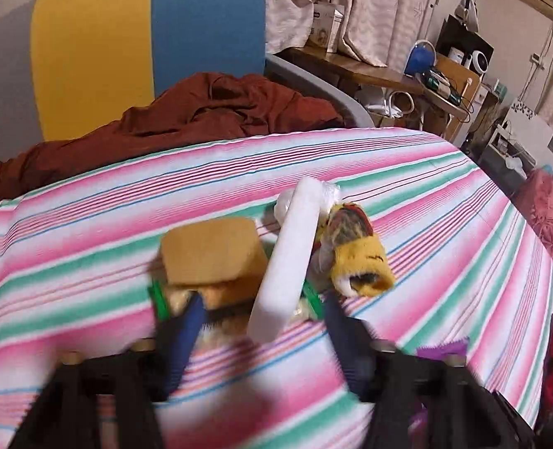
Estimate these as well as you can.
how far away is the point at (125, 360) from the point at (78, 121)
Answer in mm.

approx. 781 mm

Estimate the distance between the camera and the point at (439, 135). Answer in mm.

approx. 1549 mm

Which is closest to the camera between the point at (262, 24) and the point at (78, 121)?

the point at (78, 121)

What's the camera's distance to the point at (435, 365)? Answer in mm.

approx. 66 mm

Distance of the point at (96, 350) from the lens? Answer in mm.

approx. 126 mm

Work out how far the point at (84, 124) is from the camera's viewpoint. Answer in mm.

approx. 546 mm

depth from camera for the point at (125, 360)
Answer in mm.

approx. 63 mm

